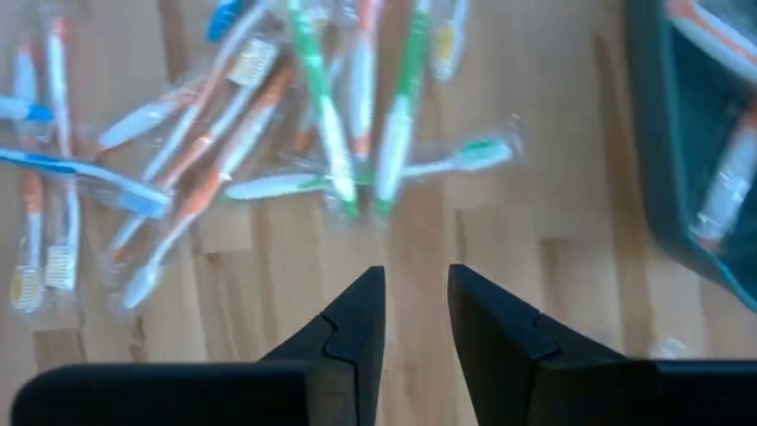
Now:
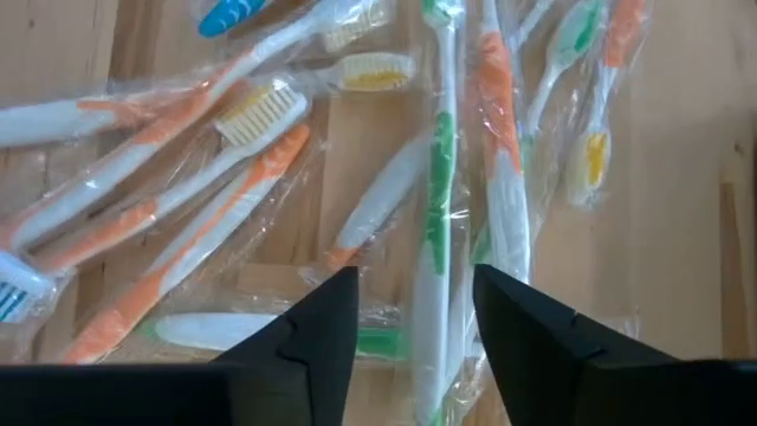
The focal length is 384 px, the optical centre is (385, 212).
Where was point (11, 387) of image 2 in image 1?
on the gripper
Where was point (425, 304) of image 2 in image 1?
[369, 159]
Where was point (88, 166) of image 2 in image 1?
[171, 120]
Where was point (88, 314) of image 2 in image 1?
[192, 200]
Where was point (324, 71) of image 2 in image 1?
[279, 28]
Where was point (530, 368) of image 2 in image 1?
on the gripper
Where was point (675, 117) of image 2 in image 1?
out of view
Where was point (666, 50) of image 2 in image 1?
out of view
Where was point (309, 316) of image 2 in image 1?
on the gripper
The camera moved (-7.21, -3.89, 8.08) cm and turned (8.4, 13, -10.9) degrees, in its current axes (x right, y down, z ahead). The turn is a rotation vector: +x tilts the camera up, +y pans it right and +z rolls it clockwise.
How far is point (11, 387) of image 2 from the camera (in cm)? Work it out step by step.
Same point in image 1: it moves with the camera, so can't triangulate
Depth by eye: about 3.4 cm
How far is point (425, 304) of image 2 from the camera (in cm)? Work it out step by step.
Same point in image 1: (369, 159)
Lens distortion: small
Corrected for the turn = (369, 159) rotated by (-8.4, -13, 10.9) degrees = (286, 204)
Shift in x = 286 - 425 = -139 px
Pixels from centre = 286 - 385 = -99 px
Depth = (focal length * move right - pixels from centre * move ahead) / shift = (384 * (-7.21) - (-99) * 8.08) / (-139) = (-2768.64 - (-799.92)) / (-139) = -1968.72 / (-139) = 14.2 cm
